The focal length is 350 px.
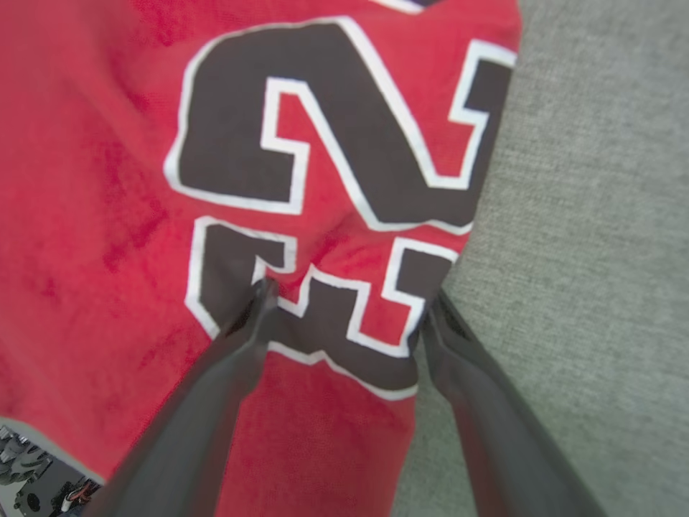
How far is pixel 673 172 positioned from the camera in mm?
72

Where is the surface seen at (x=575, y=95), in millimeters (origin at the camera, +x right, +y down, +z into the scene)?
(49, -34, 74)

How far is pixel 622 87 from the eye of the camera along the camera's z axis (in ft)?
0.236

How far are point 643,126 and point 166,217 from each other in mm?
119

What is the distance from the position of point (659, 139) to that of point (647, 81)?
12 millimetres

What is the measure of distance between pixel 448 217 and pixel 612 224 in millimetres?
34

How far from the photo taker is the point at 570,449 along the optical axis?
0.283 feet

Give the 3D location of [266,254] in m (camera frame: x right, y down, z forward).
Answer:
(-0.021, -0.001, 0.094)

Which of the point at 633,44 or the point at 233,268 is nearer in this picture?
the point at 633,44

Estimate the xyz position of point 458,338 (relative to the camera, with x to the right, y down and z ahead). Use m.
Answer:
(0.026, 0.018, 0.081)

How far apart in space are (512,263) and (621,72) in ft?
0.147

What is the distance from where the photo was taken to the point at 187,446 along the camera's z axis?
0.059 meters

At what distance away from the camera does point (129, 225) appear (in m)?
0.105

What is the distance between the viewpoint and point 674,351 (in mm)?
77

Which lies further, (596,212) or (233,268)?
(233,268)

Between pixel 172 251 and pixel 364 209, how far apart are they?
60 millimetres

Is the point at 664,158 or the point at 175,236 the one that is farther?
the point at 175,236

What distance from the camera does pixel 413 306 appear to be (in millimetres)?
86

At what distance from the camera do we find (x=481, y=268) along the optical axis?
8.4 cm

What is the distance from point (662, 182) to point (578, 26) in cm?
3.7

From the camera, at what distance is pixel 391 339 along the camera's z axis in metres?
0.090
